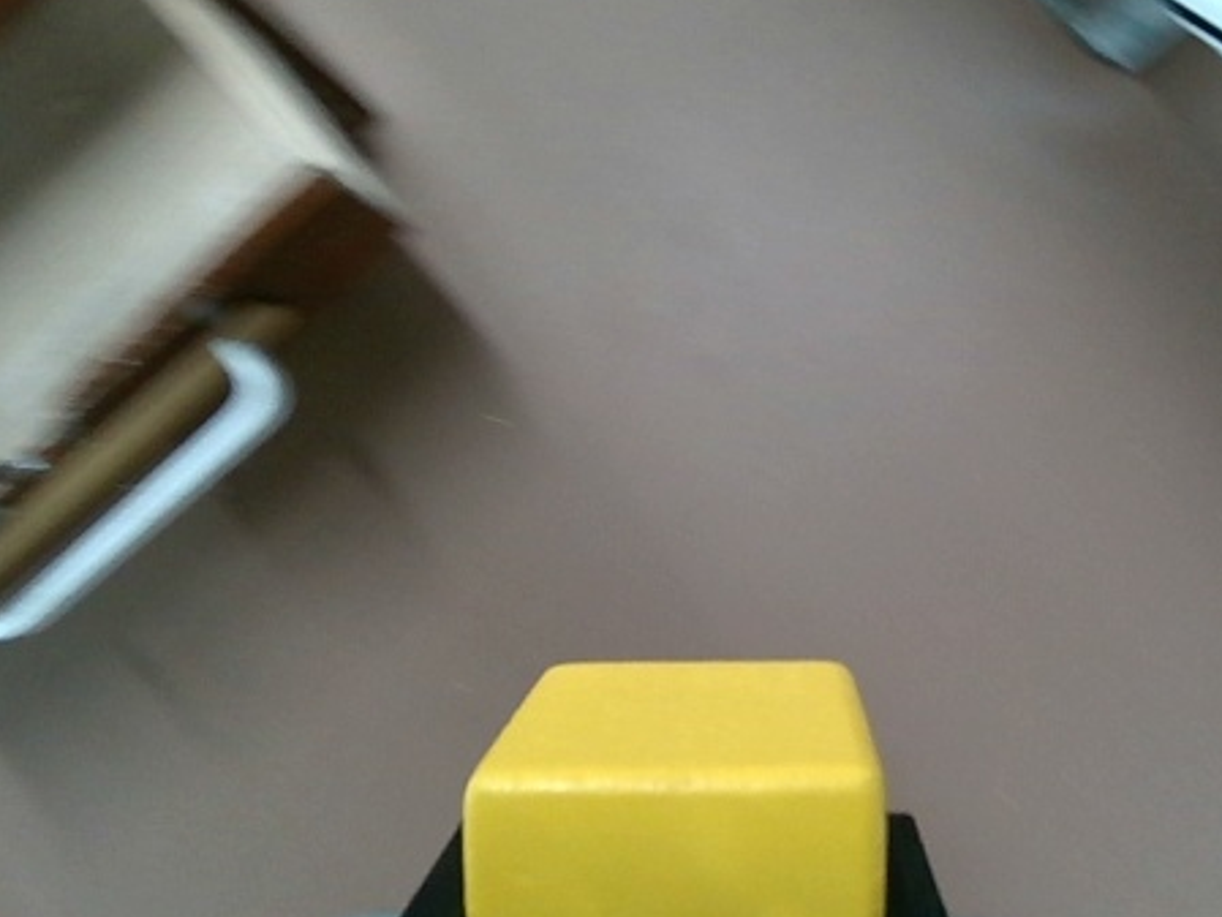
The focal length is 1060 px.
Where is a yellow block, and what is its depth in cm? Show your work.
Location: (673, 820)
Edge pixels: (469, 899), (883, 899)
Size in the image = 883 - 469 = 414 px
Real size ~ 5.1 cm
Distance = focal length * real size / size in the image = 1060 * 5.1 / 414 = 13.1 cm
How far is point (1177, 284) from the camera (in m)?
0.58
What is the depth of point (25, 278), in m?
0.49
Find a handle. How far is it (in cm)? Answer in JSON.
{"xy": [257, 406], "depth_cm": 46.7}
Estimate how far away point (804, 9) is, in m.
0.60
